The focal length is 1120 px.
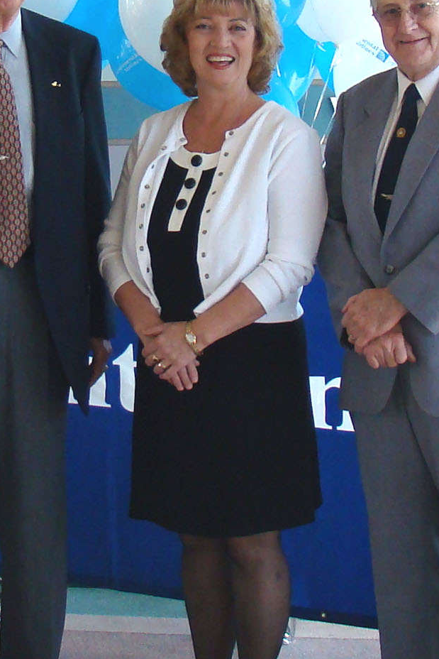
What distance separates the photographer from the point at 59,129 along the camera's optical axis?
89.8 inches

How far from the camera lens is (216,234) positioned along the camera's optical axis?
2090 millimetres

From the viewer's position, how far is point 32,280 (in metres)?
2.27

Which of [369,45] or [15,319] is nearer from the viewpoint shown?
[15,319]

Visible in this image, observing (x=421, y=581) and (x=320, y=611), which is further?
(x=320, y=611)

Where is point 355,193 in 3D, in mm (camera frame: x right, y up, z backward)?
(258, 257, -2117)

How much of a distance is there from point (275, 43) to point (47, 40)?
49cm

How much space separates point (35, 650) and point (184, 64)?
1.27 m

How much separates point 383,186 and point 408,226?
0.11 meters

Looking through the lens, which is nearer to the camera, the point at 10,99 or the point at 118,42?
the point at 10,99

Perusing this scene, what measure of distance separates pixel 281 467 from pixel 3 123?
34.7 inches

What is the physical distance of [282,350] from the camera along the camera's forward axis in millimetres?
2164

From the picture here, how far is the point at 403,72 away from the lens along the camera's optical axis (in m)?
2.12

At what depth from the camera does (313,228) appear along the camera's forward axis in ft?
7.00

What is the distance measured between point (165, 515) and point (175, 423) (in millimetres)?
185

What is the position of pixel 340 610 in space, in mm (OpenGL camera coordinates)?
(296, -689, -2748)

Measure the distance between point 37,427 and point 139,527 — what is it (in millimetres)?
775

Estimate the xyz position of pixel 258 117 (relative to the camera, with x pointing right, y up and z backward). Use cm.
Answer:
(7, 41, -215)

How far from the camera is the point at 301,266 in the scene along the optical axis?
211cm

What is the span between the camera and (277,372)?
2158 millimetres

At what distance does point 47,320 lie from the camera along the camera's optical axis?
2.27m
